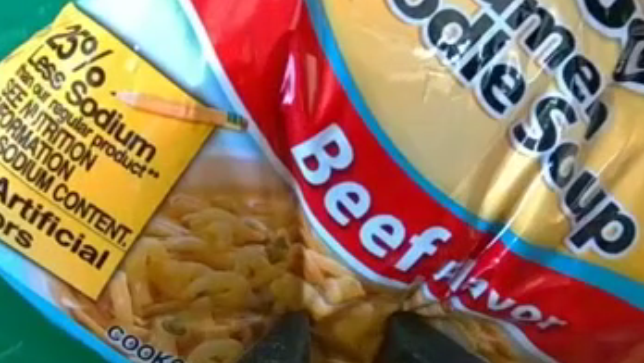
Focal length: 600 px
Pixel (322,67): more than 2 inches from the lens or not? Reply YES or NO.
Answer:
YES
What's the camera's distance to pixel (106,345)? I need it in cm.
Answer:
9.1 centimetres
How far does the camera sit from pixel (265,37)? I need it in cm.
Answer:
9.0 centimetres
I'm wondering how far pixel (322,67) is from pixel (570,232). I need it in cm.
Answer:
4.6 centimetres
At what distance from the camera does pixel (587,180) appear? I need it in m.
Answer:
0.094 metres
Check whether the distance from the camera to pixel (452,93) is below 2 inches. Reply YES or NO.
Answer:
NO
